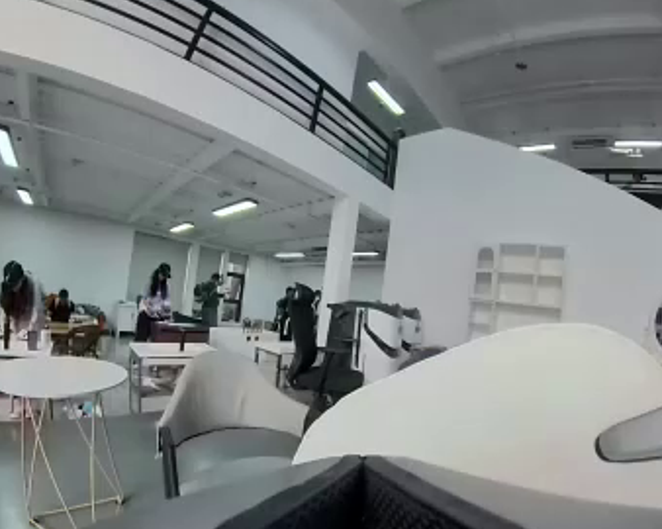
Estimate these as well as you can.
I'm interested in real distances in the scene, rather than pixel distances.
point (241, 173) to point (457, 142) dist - 287 cm
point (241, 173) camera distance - 388 cm
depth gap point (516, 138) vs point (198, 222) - 113 cm
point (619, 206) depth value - 229 cm
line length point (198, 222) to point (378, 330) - 427 cm
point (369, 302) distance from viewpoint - 272 cm
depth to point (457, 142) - 372 cm
